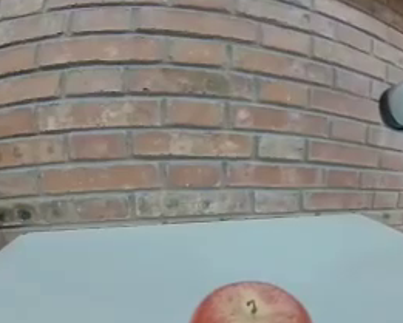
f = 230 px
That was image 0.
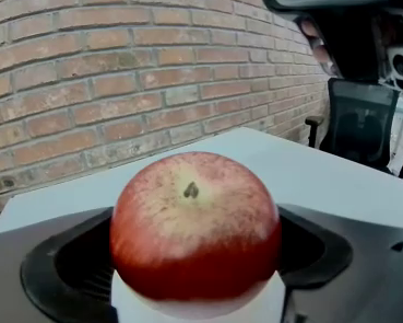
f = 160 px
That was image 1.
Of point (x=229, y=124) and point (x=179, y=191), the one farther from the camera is point (x=229, y=124).
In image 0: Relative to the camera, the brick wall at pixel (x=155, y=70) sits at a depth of 44cm.
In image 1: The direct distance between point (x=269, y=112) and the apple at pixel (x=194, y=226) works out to 73cm.
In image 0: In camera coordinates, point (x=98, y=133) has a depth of 43cm.
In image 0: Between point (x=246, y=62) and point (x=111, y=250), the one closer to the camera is point (x=111, y=250).
